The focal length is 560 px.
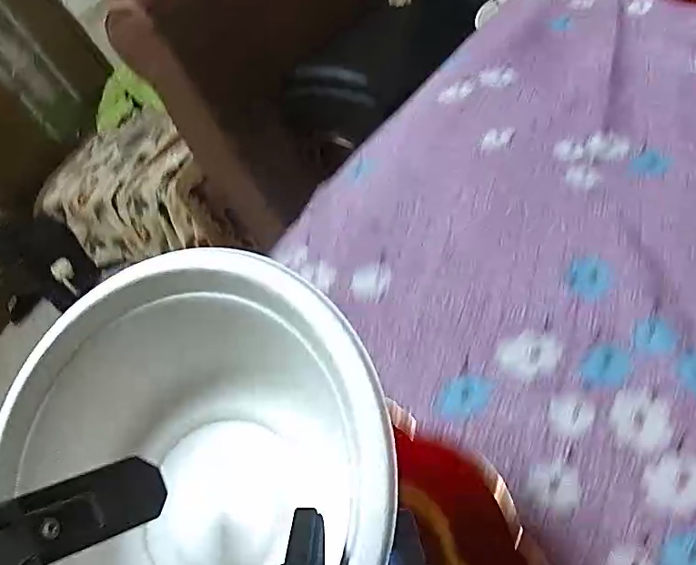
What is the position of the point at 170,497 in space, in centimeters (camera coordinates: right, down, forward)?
(-5.6, 6.6, 16.0)

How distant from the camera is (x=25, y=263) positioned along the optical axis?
218.2 cm

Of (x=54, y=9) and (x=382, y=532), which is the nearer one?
(x=382, y=532)

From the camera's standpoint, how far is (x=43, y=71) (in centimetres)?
264.8

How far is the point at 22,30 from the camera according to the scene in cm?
249.5

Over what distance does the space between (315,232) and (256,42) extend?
107.2cm

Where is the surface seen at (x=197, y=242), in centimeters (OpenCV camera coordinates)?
(-45.0, -12.9, 164.6)

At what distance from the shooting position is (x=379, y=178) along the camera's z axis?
35.2 centimetres

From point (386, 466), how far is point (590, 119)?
29.2 centimetres

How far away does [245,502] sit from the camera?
150 millimetres

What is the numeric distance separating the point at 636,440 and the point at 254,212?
135.4 cm

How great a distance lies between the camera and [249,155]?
52.18 inches

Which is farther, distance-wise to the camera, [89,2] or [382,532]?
[89,2]

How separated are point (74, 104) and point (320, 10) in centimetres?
210.9

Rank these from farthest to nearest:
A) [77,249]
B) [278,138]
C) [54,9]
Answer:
[54,9], [77,249], [278,138]

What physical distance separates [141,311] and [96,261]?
240.3 cm

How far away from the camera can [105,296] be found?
15.7 cm

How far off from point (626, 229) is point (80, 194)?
6.983 feet

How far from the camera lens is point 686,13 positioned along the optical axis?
14.57 inches

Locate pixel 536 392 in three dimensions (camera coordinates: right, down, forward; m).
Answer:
(0.076, 0.043, 0.214)

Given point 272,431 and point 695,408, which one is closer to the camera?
point 272,431

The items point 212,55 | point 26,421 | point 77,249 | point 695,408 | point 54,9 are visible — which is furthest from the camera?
point 54,9

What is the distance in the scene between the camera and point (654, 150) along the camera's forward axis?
0.28m
